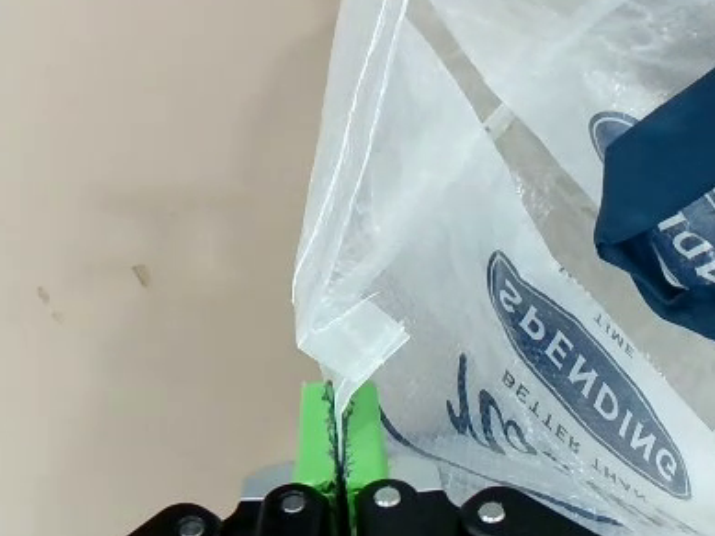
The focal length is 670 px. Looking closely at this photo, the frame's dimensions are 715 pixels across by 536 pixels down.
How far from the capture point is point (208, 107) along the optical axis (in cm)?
33.9

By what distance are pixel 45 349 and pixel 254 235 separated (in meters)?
0.137

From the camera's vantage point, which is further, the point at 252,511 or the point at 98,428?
the point at 98,428

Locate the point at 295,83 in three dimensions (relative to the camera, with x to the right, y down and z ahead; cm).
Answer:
(-3.3, -9.7, 34.0)

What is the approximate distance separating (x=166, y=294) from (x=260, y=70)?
129 mm

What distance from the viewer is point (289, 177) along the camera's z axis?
34.4cm

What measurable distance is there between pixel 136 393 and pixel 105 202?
0.105 metres

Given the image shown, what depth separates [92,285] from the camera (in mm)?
343

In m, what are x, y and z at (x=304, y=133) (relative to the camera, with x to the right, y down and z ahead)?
(-0.028, -0.070, 0.343)

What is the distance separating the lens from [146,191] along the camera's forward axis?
341 mm

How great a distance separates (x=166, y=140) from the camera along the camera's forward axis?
33.9cm

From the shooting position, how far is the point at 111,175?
1.113 feet

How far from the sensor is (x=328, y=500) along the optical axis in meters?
0.110

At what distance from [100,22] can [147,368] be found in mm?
192

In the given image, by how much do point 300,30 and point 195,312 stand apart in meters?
0.161

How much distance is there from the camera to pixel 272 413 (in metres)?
0.354

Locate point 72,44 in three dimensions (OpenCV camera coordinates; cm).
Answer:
(-15.9, -12.3, 33.2)

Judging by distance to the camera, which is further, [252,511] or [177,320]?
[177,320]

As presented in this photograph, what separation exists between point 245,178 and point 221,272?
51mm

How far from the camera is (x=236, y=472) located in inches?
13.98
